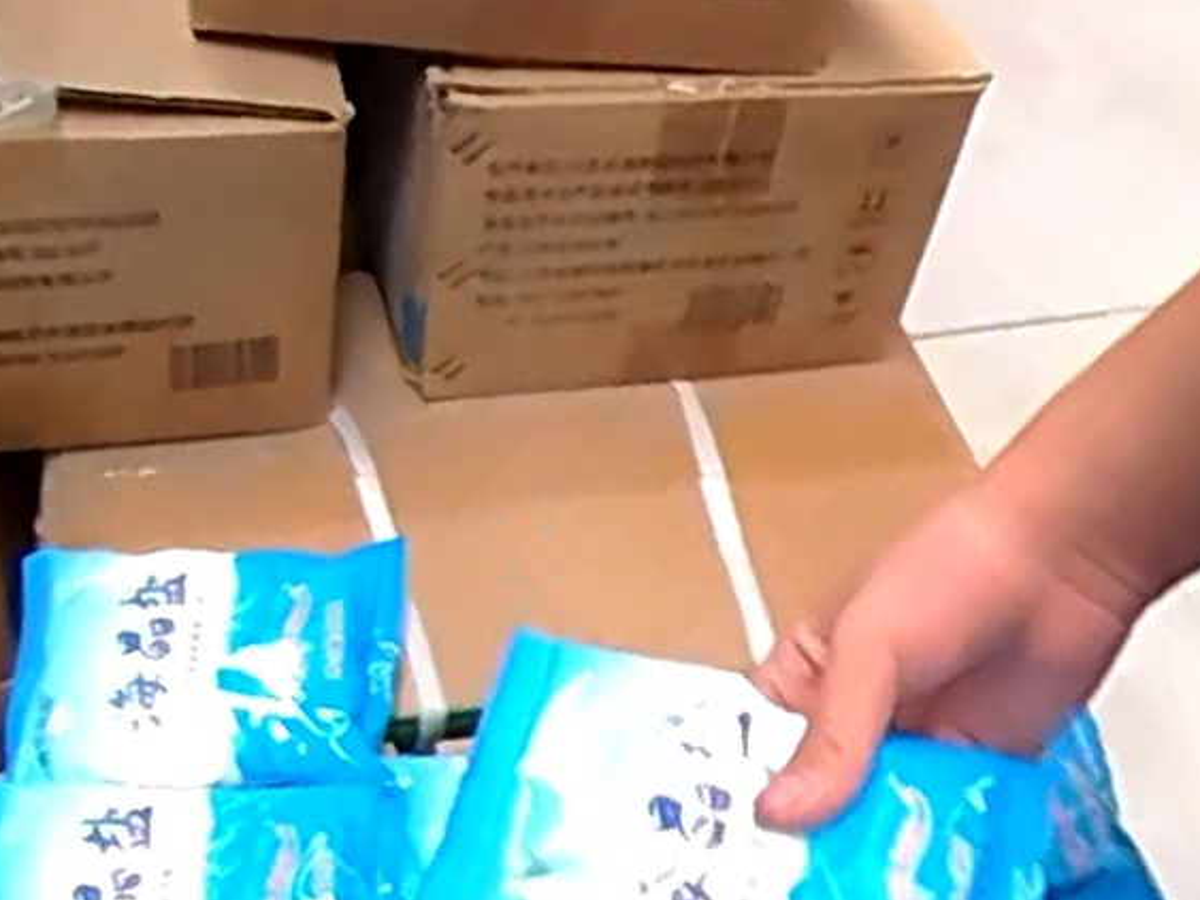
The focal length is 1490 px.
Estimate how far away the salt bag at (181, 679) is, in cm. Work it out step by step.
Opposite edges: (15, 664), (400, 664)
Real span: about 16.3 cm
Span in pixels = 400 - 15 = 385 px
Distance from the camera = focal length * real span / span in pixels = 1490 * 16.3 / 385 = 63.1 cm
